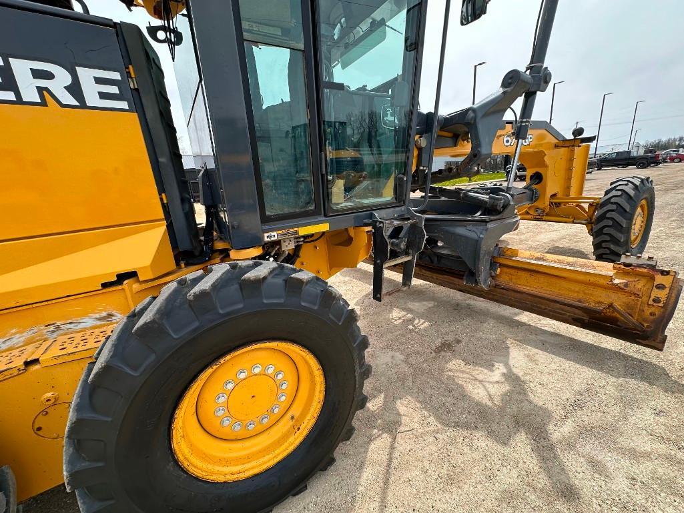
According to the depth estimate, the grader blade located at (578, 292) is 3.6m from the camera.
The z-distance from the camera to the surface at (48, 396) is 2.3m.
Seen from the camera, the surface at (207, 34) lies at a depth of 2.5m.
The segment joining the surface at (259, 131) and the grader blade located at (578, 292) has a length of 3.3m.
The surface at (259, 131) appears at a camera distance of 2.8m.
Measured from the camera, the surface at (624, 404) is 3.2m away.
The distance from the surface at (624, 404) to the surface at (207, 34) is 4.4m.
